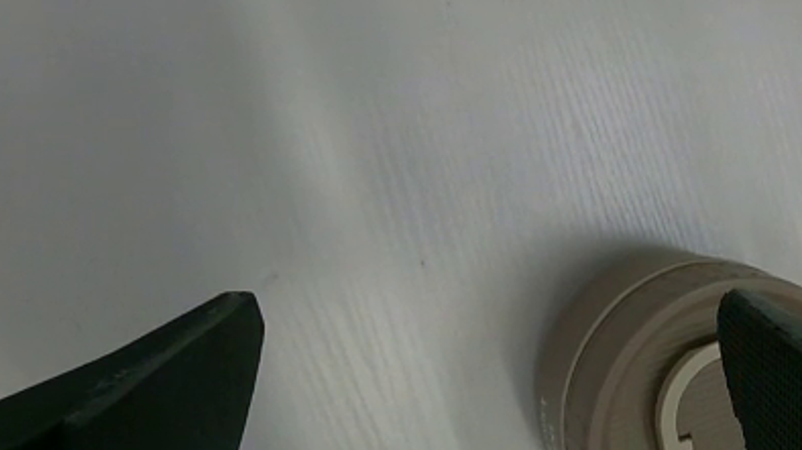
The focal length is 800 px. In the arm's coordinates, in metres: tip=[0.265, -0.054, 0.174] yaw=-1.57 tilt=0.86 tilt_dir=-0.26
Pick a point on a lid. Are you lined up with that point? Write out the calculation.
Lid: at (640, 430)
Where the gripper would land, going straight down: (371, 239)
Gap right in the image ≈ 0.086 m
Gap up in the image ≈ -0.065 m
Image right, in the arm's axes = (cos(yaw), sin(yaw)) = (cos(-1.57), sin(-1.57)) = (0.001, -1.000)
Image up, in the arm's axes = (-sin(yaw), cos(yaw)) = (1.000, 0.001)
Move = gap right * image right + gap up * image up = 0.086 * (0.001, -1.000) + (-0.065) * (1.000, 0.001) = (-0.065, -0.086) m
Goal = tip + move = (0.265, -0.054) + (-0.065, -0.086) = (0.200, -0.140) m
Distance to move = sqrt((-0.065)^2 + (-0.086)^2) = 0.108 m
Lined up (within 0.02 m)? 0.108 >= 0.02, so no
